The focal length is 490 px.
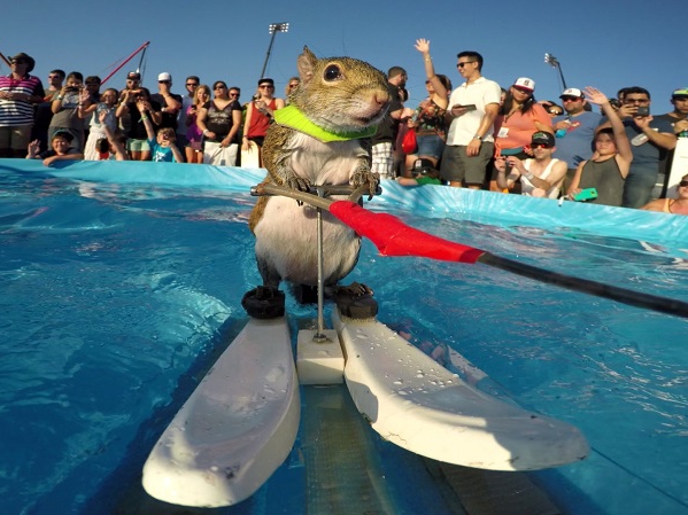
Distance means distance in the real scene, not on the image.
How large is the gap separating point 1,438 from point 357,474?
3.22 feet

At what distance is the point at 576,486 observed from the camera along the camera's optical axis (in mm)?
1303

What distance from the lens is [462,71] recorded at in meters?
6.70

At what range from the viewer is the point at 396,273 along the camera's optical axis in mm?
3628

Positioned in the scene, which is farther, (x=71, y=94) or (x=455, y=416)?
(x=71, y=94)

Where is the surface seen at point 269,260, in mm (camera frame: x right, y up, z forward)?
(-343, -16, 2241)

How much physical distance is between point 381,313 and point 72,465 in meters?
1.72

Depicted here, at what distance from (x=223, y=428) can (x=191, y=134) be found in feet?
31.5

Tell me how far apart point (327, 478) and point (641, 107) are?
22.1 feet

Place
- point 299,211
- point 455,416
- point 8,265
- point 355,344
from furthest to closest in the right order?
point 8,265 → point 299,211 → point 355,344 → point 455,416

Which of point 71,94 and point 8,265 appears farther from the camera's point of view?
point 71,94

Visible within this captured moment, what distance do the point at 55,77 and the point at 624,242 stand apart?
10091mm

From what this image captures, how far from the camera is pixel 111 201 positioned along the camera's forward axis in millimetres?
6138

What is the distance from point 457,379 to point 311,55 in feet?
5.62

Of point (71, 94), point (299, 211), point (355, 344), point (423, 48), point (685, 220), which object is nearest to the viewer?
point (355, 344)

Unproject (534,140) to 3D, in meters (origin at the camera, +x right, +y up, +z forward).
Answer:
(2.54, 1.56, 6.50)

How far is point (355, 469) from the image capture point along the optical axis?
4.07 ft

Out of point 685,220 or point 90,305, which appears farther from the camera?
point 685,220

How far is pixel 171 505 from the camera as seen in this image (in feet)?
3.50

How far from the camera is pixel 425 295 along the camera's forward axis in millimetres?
3127

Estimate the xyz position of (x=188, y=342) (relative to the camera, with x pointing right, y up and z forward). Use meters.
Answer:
(-0.69, -0.38, 2.17)

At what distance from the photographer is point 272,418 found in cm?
111

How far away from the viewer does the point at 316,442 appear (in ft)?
4.43
